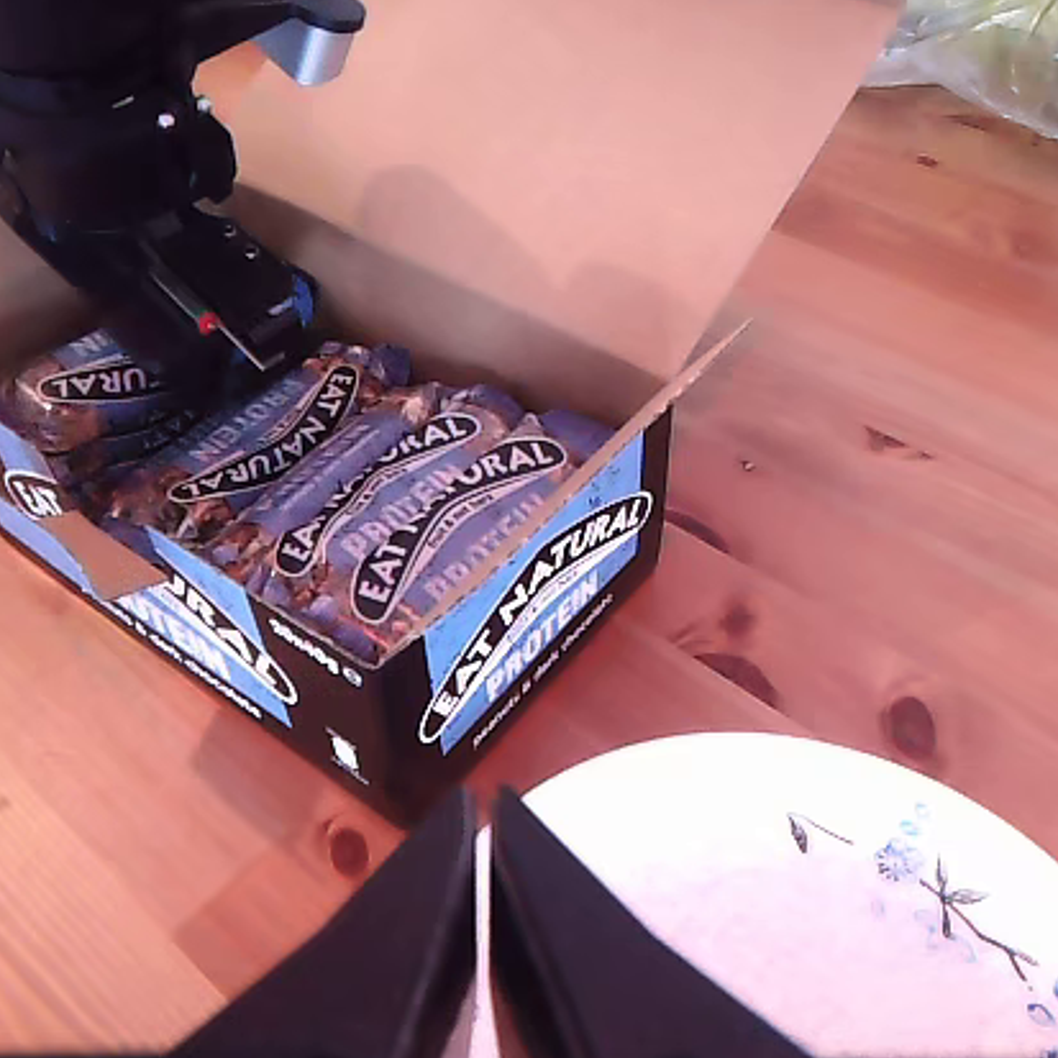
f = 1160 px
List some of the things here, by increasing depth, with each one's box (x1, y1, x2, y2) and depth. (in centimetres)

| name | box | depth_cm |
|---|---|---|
| wrapped protein bar | [264, 412, 610, 661] | 34.7 |
| wrapped protein bar | [208, 384, 520, 592] | 37.6 |

